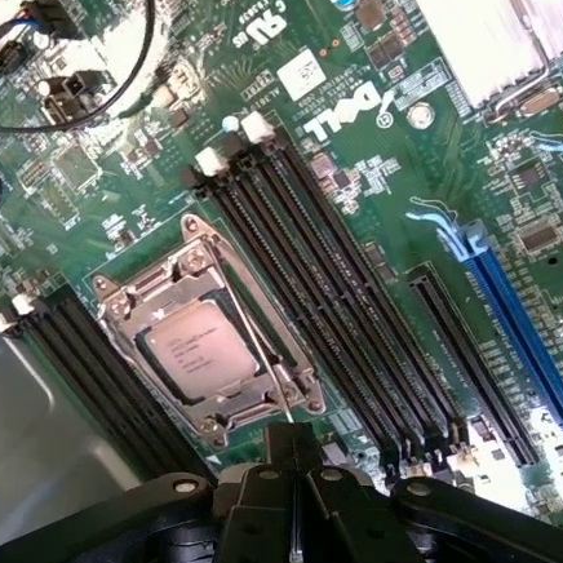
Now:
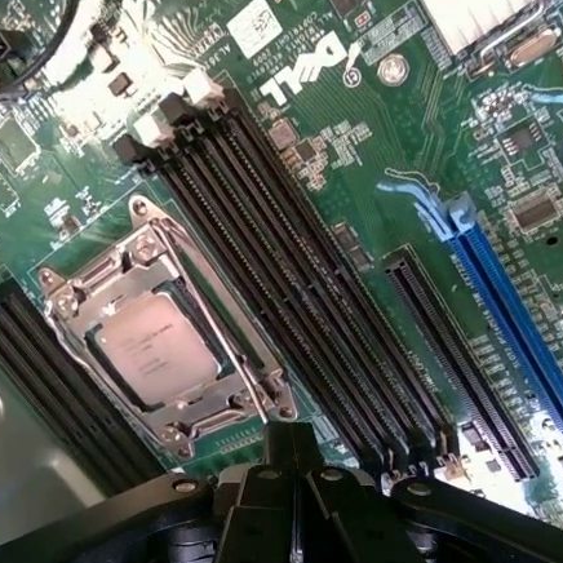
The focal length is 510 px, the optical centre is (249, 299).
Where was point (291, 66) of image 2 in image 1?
[332, 108]
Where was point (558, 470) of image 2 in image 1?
[554, 458]
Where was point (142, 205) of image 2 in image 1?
[193, 223]
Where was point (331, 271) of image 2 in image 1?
[361, 284]
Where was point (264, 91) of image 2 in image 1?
[307, 128]
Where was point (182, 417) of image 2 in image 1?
[221, 410]
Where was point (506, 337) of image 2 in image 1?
[512, 342]
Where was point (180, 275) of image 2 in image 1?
[224, 285]
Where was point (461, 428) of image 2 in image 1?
[470, 421]
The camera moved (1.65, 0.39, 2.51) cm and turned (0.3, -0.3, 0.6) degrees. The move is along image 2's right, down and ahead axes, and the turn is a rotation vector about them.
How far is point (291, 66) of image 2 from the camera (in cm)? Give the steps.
Same point in image 1: (332, 108)
Lens distortion: small
With the camera's turn undone = (332, 108) rotated by (-0.3, 0.3, -0.6) degrees = (333, 110)
Shift in y = 110 − 66 = 44 px
Pixels from centre = 110 − 299 = -189 px
Depth = (focal length × move down − pixels from centre × move ahead) / shift = (510 × 0.39 − (-189) × 2.51) / 44 = (198.9 − (-474.39)) / 44 = 673.29 / 44 = 15.3 cm
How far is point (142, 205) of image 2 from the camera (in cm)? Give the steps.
Same point in image 1: (193, 223)
Lens distortion: small
With the camera's turn undone = (193, 223) rotated by (-0.3, 0.3, -0.6) degrees = (195, 226)
Shift in x = 195 − 142 = 53 px
Pixels from centre = 195 − 249 = -54 px
Depth = (focal length × move right − pixels from centre × move ahead) / shift = (510 × 1.65 − (-54) × 2.51) / 53 = (841.5 − (-135.54)) / 53 = 977.04 / 53 = 18.4 cm
